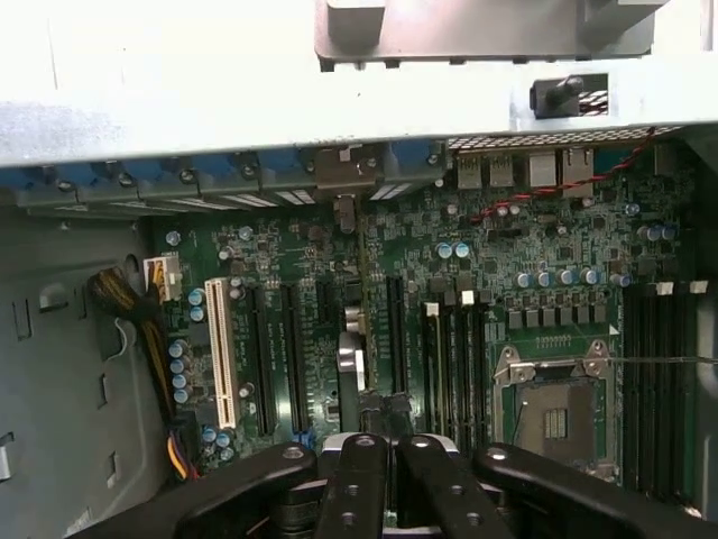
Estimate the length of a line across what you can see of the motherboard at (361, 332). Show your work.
Physical span: about 31.9 cm
Edge pixels: (169, 340), (694, 320)
Span in the image = sqrt((694 - 169)^2 + (340 - 320)^2) = 525 px
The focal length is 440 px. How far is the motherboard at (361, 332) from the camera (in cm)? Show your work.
Depth = focal length * physical span / span in the image = 440 * 31.9 / 525 = 26.7 cm
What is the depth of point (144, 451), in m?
0.24
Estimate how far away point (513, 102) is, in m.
0.11
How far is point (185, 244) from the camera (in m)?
0.26
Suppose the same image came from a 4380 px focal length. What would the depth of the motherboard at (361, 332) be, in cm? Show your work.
Depth = focal length * physical span / span in the image = 4380 * 31.9 / 525 = 266.1 cm
